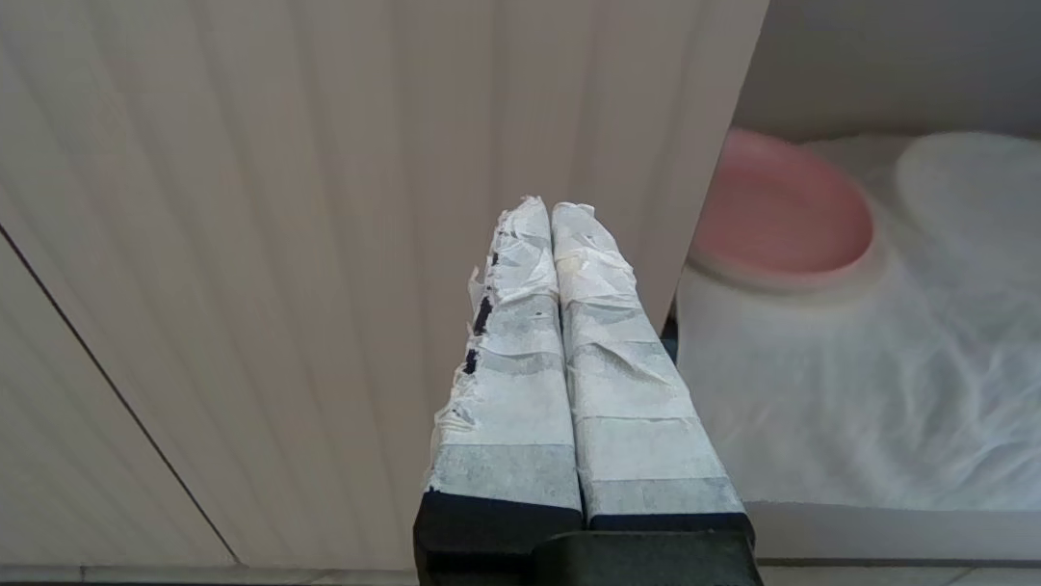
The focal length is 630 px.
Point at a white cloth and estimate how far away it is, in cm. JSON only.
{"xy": [904, 392], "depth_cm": 52.2}
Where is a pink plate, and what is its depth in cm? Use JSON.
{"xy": [785, 224], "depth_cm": 57.4}
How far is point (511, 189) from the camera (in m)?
0.342
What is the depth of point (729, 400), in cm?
52.8
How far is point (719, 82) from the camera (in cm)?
29.8
